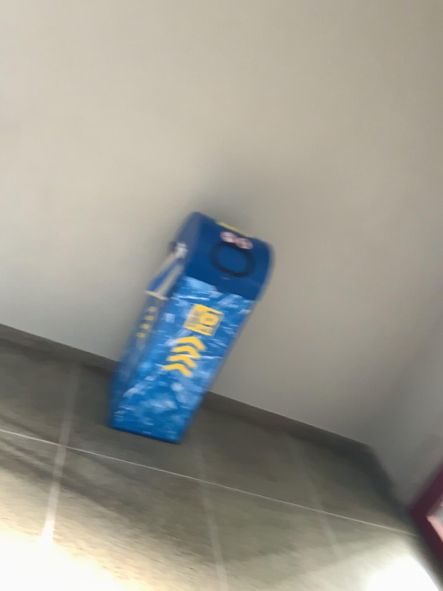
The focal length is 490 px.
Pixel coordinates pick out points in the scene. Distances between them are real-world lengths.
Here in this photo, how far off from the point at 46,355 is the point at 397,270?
6.61ft

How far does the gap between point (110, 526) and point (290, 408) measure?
155cm

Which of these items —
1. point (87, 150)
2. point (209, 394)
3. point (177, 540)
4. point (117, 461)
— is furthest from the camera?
point (209, 394)

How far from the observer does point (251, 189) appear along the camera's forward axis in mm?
2537

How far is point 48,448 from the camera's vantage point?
205 cm

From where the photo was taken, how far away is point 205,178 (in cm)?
247

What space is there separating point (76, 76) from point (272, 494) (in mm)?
2178

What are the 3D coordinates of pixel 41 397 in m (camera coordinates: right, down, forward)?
(-0.85, 0.48, 2.31)

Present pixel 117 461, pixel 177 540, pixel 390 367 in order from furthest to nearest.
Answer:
1. pixel 390 367
2. pixel 117 461
3. pixel 177 540

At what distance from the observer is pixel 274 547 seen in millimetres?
2141

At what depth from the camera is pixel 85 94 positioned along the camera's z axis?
2.23 m

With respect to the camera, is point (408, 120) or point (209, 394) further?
point (209, 394)

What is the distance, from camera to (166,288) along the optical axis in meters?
2.27

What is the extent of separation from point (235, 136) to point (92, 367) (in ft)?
4.72

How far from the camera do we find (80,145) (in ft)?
7.59

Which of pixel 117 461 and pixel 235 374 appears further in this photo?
pixel 235 374

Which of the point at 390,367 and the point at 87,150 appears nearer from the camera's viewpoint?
the point at 87,150

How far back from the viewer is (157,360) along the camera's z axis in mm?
2256

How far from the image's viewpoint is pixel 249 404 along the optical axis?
120 inches

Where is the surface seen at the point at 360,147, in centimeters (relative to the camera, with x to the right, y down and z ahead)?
(71, -75, 254)

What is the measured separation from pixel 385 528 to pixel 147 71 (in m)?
2.61

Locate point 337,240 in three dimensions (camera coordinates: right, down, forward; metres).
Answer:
(0.63, -0.30, 2.73)

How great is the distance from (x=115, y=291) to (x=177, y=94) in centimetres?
103
